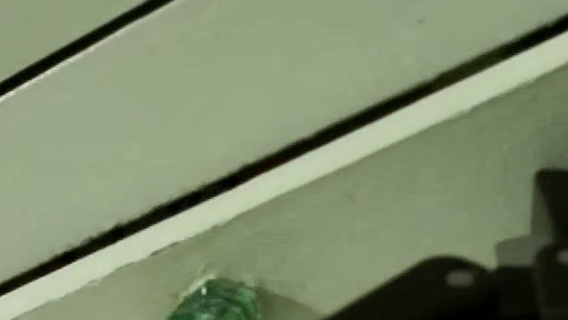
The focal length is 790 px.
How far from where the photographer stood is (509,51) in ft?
0.609

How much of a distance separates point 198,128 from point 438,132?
0.231 feet

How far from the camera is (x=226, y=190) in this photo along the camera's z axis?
20.5 centimetres

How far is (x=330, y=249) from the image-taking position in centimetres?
18.8

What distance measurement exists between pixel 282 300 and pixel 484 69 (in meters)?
0.075

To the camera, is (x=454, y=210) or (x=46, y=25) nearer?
(x=454, y=210)

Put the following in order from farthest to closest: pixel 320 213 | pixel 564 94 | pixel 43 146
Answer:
pixel 43 146
pixel 320 213
pixel 564 94

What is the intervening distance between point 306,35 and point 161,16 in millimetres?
36

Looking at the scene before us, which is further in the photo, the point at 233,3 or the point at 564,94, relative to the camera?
the point at 233,3

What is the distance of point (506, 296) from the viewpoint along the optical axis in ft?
0.397

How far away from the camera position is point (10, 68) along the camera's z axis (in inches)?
8.63

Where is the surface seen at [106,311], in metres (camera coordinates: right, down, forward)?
(-0.043, 0.038, 0.211)

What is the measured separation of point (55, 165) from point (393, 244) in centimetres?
9.6

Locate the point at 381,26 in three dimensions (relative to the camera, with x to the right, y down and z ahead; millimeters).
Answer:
(24, -33, 191)

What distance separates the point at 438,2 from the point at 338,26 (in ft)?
0.083

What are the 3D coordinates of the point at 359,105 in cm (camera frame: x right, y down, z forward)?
(1.9, -1.4, 19.9)

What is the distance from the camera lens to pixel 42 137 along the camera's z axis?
8.75 inches

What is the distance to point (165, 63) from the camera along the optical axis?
8.17 inches

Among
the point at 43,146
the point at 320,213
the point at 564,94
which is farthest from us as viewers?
the point at 43,146

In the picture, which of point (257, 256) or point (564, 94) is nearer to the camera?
point (564, 94)

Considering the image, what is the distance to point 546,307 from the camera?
10.6cm

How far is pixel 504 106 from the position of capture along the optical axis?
0.529 ft

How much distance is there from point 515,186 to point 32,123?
0.127 m
